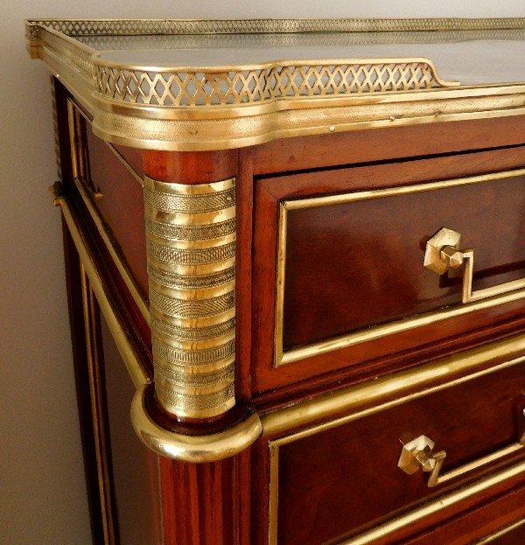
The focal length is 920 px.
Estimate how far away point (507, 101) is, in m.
0.572
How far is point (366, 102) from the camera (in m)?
0.527
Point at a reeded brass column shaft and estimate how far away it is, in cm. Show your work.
Pixel: (192, 294)
Endpoints: (188, 185), (197, 416)
Apparent size = √((197 - 188)² + (416 - 185)²) = 231 px
Actual size ≈ 13.5 cm
Depth = focal length × actual size / apparent size = 920 × 13.5 / 231 = 53.8 cm
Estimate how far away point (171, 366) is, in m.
0.554
